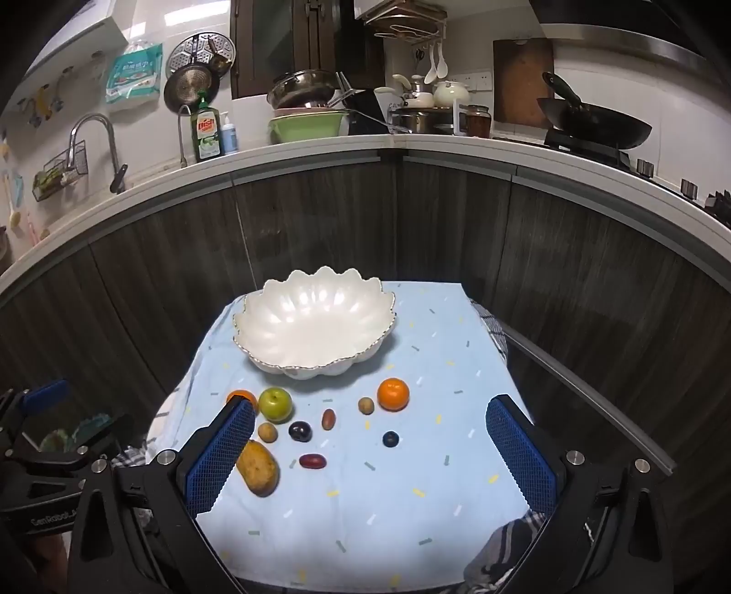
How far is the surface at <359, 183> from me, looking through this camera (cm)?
Its depth is about 69.6 centimetres.
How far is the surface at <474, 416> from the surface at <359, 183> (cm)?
62.2 centimetres
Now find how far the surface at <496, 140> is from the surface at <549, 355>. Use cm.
Estimated: 43.2 centimetres.
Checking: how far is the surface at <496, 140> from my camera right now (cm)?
It's roughly 40.4 centimetres from the lens.
